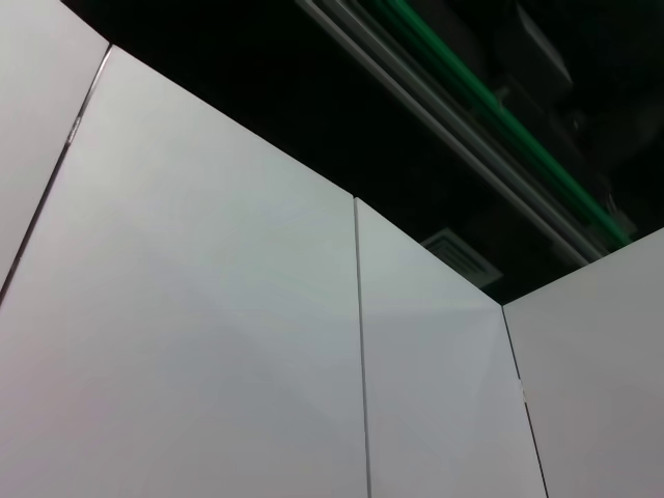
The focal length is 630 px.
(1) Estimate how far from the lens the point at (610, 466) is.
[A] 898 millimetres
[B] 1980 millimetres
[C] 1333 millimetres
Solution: A
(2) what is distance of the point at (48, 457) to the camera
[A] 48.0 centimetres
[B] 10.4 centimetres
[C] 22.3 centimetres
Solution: A
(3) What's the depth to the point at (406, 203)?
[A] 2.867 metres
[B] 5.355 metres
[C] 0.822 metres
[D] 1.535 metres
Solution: A
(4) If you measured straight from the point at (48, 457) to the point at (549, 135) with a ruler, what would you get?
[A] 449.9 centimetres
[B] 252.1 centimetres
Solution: B
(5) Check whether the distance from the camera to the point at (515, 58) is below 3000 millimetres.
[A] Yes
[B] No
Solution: A
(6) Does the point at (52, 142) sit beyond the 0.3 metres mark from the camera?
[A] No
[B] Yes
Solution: B
